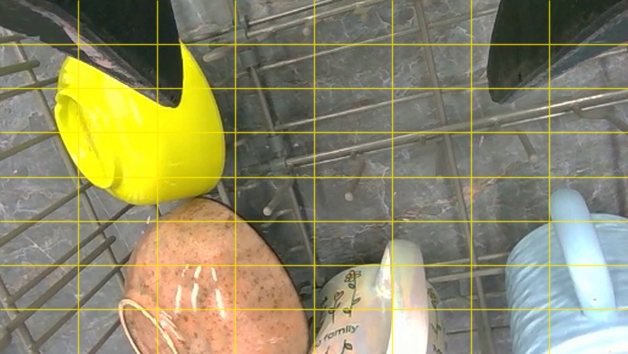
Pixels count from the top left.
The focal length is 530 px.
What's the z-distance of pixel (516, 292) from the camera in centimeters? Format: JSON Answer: {"answer_cm": 29.6}
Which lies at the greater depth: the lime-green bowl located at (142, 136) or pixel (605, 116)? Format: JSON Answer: {"answer": "pixel (605, 116)"}
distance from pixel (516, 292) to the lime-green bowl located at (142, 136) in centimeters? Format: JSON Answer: {"answer_cm": 22.1}
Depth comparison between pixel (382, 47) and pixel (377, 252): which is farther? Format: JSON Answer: {"answer": "pixel (377, 252)"}
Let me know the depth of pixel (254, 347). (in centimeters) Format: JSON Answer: {"answer_cm": 28.8}
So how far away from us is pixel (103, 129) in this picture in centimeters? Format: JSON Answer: {"answer_cm": 27.3}
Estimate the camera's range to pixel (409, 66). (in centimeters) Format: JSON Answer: {"answer_cm": 34.4}
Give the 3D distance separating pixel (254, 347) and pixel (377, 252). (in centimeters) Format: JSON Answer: {"answer_cm": 14.1}
